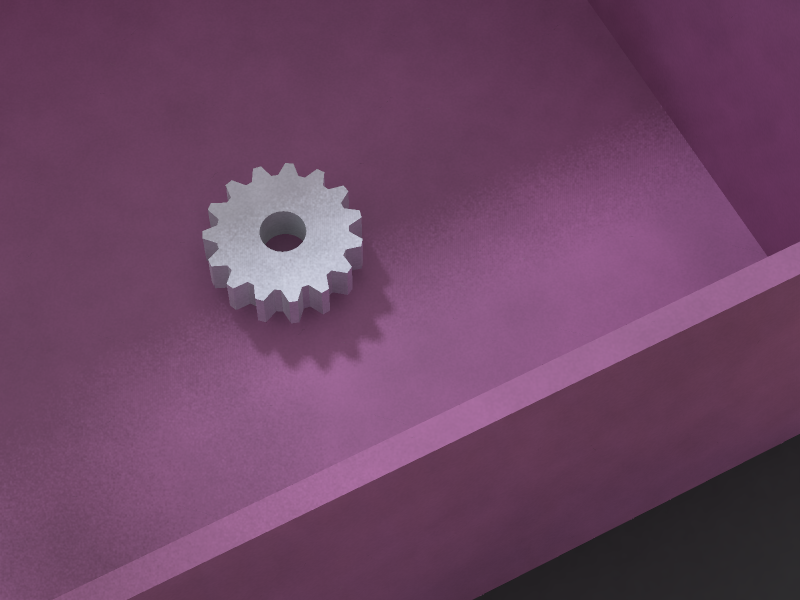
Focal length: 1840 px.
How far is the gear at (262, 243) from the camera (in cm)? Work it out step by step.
Physical span ≈ 4.7 cm
Edge pixels: (203, 243), (362, 243)
Span in the image = 362 - 203 = 159 px
Distance from the camera = focal length × physical span / span in the image = 1840 × 4.7 / 159 = 54.4 cm
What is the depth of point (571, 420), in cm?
42.0
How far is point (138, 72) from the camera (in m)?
0.579
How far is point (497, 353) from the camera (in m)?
0.534
